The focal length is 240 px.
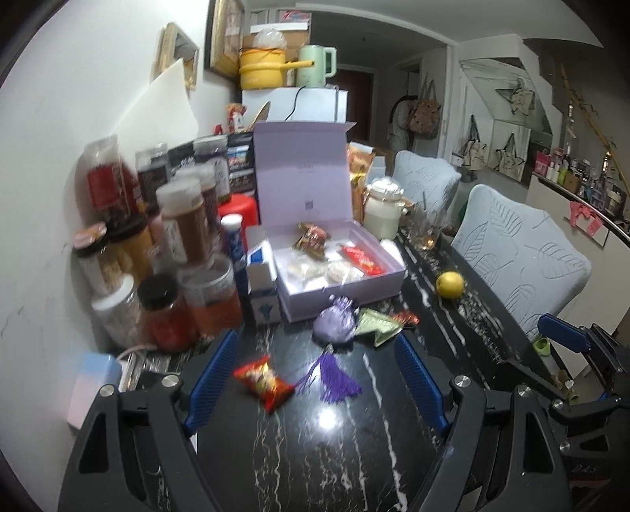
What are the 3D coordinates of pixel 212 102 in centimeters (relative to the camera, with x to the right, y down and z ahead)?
(-39.8, -64.6, 72.9)

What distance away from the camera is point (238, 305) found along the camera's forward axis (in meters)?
0.35

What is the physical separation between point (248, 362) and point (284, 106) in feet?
3.61

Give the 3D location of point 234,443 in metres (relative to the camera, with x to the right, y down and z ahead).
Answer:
(-0.092, 0.206, 0.215)

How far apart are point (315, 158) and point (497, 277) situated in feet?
1.80

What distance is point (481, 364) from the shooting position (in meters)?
0.30

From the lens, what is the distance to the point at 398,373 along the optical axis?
1.004 feet

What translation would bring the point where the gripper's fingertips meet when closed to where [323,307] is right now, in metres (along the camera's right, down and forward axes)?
(0.017, 0.032, 0.259)

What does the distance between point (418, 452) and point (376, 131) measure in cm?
403.0

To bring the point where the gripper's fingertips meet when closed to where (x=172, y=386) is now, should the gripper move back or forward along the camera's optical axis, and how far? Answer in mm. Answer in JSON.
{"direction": "back", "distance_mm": 63}

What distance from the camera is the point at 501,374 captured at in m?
0.10

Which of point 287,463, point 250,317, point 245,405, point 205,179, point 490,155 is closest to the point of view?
point 287,463

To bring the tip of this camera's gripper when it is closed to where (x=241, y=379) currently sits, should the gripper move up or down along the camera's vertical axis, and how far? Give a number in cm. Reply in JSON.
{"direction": "down", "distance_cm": 10.2}

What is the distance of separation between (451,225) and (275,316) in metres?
2.28

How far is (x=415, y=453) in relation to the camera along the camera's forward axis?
0.20 m

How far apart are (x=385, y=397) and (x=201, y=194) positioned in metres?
0.35

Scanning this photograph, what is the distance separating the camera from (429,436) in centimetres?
22.1

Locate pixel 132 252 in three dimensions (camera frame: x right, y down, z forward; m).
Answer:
(-0.273, -0.022, 0.290)

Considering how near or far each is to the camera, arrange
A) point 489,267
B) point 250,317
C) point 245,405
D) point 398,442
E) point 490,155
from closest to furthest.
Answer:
1. point 398,442
2. point 245,405
3. point 250,317
4. point 489,267
5. point 490,155

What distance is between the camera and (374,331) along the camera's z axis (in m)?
0.35

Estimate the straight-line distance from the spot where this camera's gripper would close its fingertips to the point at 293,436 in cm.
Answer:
19.4

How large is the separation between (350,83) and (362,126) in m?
0.78

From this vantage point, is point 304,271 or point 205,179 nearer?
point 205,179

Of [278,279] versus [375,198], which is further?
[375,198]

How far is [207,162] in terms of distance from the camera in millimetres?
334

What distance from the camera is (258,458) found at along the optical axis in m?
0.20

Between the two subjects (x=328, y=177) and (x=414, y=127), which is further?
(x=414, y=127)
